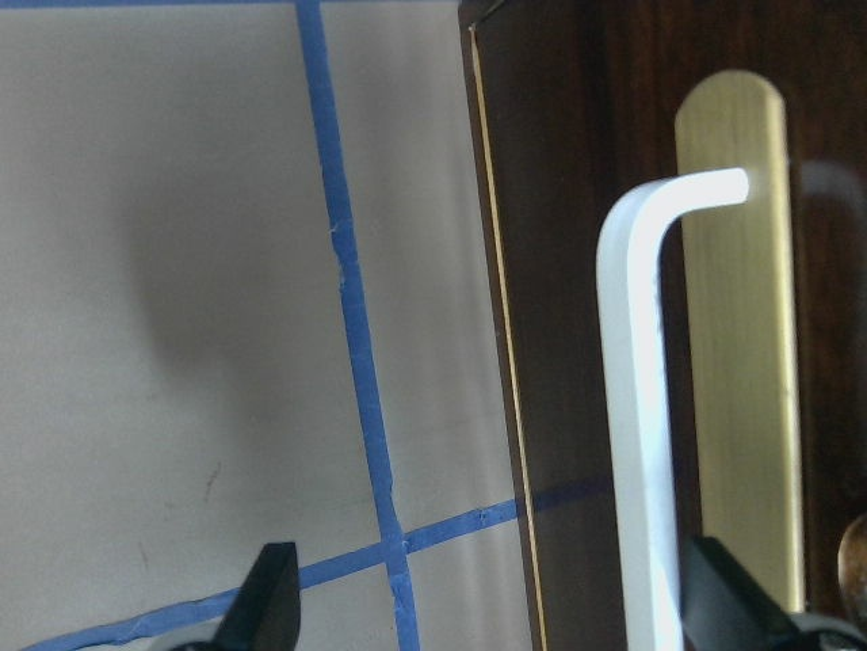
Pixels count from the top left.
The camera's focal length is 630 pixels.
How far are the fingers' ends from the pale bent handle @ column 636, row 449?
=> 1.9 inches.
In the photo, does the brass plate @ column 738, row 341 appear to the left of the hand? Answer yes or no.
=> No.
